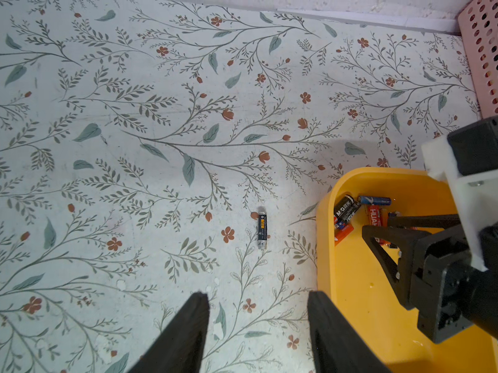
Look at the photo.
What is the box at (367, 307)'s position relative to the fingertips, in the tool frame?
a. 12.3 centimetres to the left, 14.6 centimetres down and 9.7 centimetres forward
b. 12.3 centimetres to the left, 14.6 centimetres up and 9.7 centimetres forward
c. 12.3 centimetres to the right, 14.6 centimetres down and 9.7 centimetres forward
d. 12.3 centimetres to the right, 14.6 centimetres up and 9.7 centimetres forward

c

